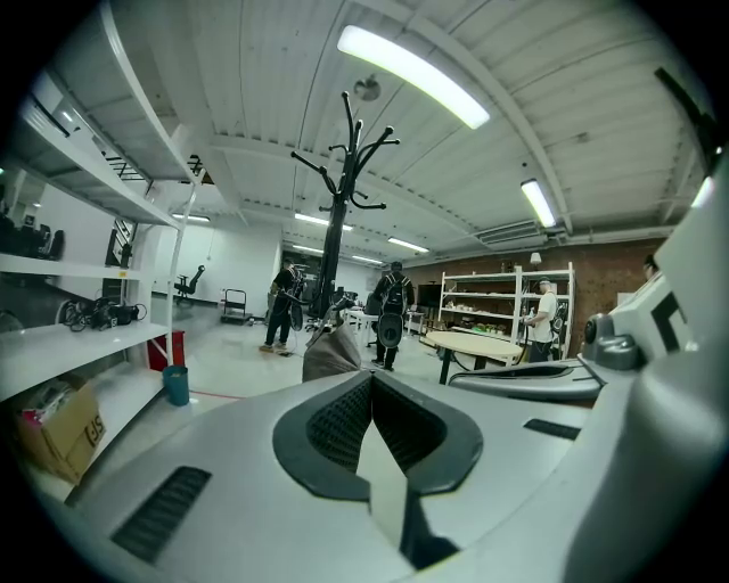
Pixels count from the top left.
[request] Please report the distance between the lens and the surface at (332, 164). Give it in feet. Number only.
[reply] 6.5
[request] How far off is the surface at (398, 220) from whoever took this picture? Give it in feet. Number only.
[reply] 11.9
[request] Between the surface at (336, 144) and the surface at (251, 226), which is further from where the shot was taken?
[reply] surface at (251, 226)
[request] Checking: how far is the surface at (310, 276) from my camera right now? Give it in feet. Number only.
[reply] 16.0
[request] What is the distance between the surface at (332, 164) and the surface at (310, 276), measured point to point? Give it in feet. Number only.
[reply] 11.2
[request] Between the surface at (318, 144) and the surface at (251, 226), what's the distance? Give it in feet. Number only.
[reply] 10.5
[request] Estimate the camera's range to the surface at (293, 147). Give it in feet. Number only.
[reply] 5.8
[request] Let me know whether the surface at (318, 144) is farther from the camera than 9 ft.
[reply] Nope
